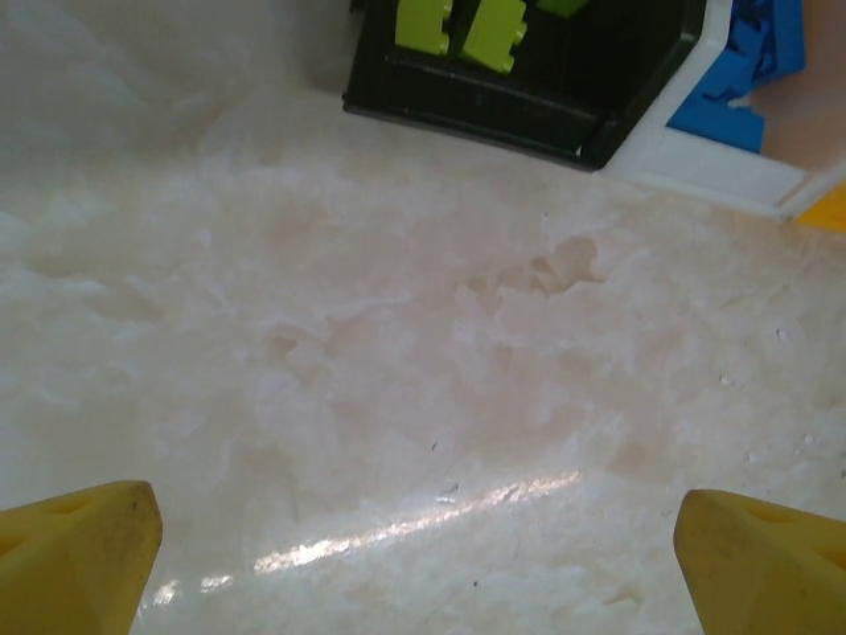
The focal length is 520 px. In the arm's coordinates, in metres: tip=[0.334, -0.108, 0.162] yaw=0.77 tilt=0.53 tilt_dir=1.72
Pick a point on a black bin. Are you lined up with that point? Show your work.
Black bin: pixel (529, 113)
Spot straight below the gripper: (310, 388)
Offset right in the image ≈ 0.083 m
Offset up in the image ≈ 0.117 m
Image right, in the arm's axes = (cos(yaw), sin(yaw)) = (cos(0.77), sin(0.77)) = (0.718, 0.696)
Image up, in the arm's axes = (-sin(yaw), cos(yaw)) = (-0.696, 0.718)
Move = offset right × image right + offset up × image up = 0.083 × (0.718, 0.696) + 0.117 × (-0.696, 0.718) = (-0.022, 0.142) m
Goal = tip + move = (0.334, -0.108) + (-0.022, 0.142) = (0.312, 0.034) m
Length of the move = √((-0.022)² + 0.142²) = 0.144 m
Lined up (within 0.02 m)? 0.144 ≥ 0.02, so no
